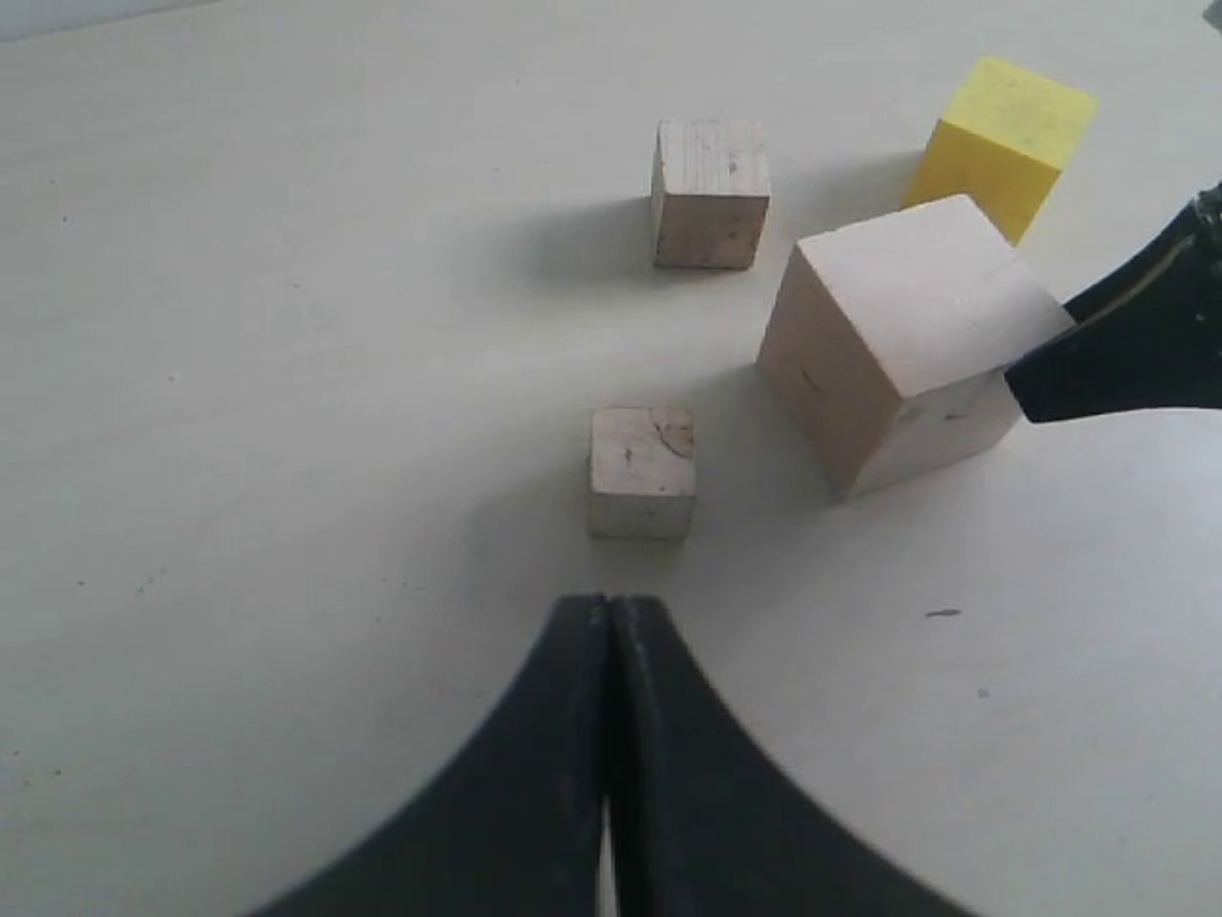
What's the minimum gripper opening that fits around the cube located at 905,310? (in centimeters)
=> 11 cm.
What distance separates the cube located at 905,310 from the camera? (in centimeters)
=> 35 cm.
